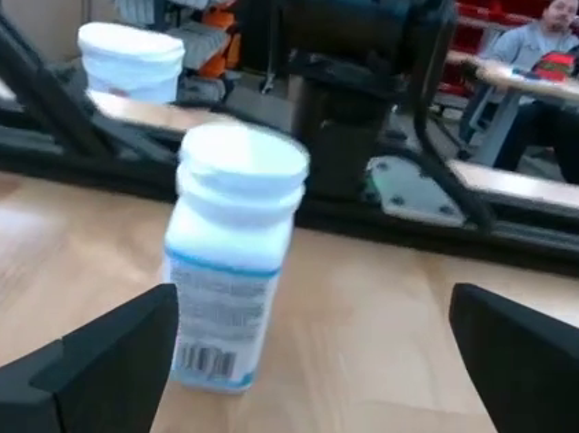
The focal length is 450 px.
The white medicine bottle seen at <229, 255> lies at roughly 13 centimeters from the camera.
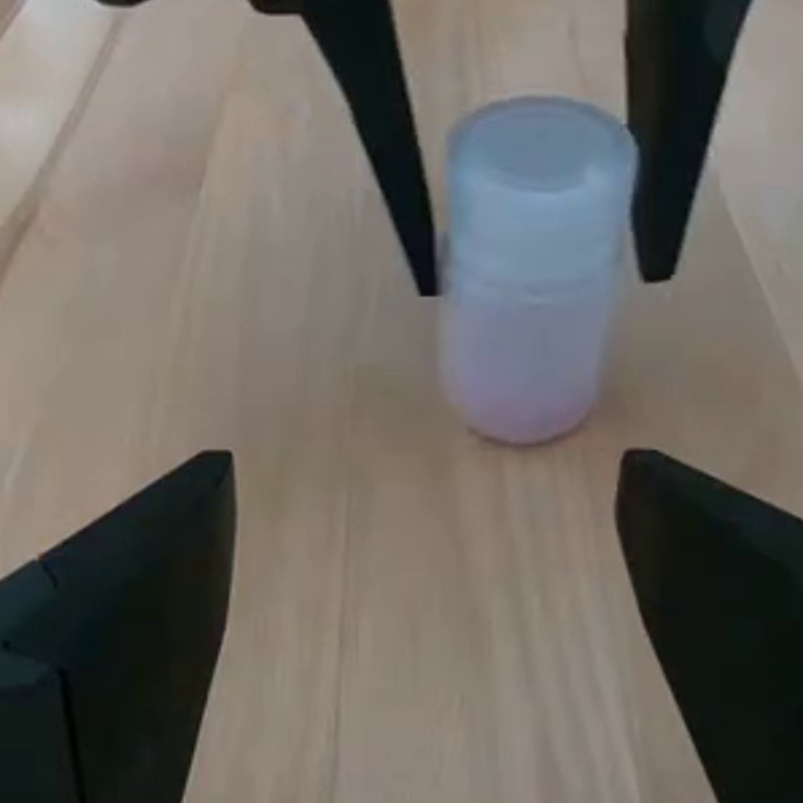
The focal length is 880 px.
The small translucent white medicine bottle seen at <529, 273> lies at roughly 15 centimeters from the camera.
